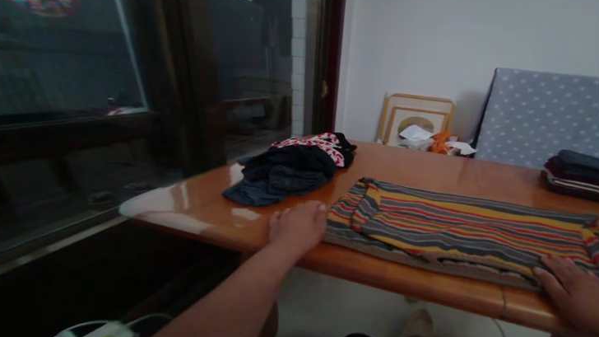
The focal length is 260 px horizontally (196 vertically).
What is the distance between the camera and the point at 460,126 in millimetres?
1419

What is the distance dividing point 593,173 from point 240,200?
3.049 ft

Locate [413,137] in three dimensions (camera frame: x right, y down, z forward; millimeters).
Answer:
(704, -261, 1537)

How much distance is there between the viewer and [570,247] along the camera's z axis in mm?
398

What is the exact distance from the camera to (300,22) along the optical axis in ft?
4.870

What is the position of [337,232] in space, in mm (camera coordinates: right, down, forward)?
(73, 158, 512)

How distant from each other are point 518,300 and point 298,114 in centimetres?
172.7

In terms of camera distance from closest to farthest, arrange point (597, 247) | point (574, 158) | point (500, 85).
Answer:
point (597, 247)
point (574, 158)
point (500, 85)

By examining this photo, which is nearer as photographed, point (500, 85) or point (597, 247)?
point (597, 247)

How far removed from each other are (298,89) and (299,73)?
0.139m

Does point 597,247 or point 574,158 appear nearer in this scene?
point 597,247

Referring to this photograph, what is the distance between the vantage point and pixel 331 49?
147.1 centimetres

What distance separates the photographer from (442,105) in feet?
4.931

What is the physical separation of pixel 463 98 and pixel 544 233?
1.292 m

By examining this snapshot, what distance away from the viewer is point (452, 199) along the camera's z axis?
596 millimetres

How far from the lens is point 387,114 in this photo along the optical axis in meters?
1.737

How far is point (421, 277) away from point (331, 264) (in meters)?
0.144

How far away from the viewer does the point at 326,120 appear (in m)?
1.781

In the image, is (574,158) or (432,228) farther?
(574,158)

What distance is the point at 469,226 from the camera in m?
0.484

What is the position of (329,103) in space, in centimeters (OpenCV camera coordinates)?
(18.9, -56.3, 171.1)

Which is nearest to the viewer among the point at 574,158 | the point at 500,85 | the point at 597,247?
the point at 597,247

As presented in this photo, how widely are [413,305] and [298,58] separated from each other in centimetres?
175.0
